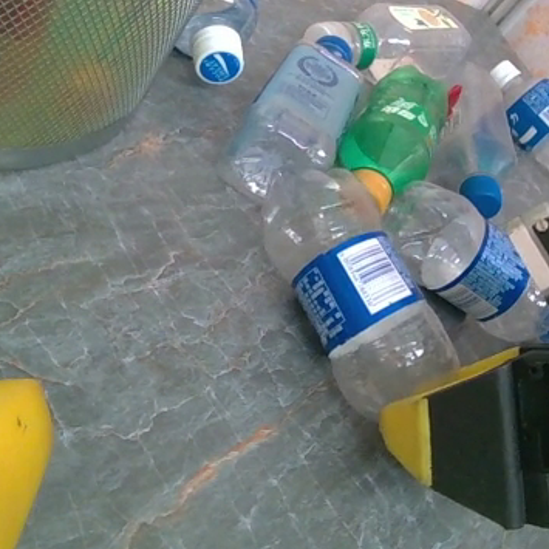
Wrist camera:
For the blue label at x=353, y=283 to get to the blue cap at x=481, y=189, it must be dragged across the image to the right.
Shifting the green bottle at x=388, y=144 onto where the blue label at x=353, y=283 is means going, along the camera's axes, 0.026 m to the left, 0.072 m down and 0.098 m back.
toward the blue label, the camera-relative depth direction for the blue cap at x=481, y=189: closer
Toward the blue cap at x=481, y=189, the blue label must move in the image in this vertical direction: up.
